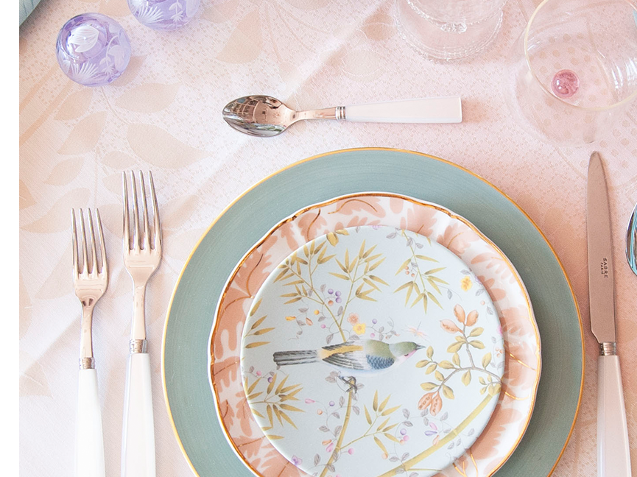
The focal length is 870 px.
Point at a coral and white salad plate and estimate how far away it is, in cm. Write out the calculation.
Pixel: (462, 299)
Endpoints: (218, 408), (532, 319)
Span in the image = sqrt((532 - 218)^2 + (408 - 319)^2) = 326 px
Actual span: about 21.6 cm
Depth = focal length * actual span / span in the image = 870 * 21.6 / 326 = 57.6 cm
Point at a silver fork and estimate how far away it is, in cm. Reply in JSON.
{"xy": [138, 355], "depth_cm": 60.3}
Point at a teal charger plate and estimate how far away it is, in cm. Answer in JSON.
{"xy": [201, 398], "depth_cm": 59.2}
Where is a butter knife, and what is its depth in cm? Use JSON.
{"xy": [607, 347], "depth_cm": 60.4}
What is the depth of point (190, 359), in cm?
59.5
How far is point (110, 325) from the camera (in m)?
0.619
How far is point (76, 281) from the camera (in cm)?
61.9
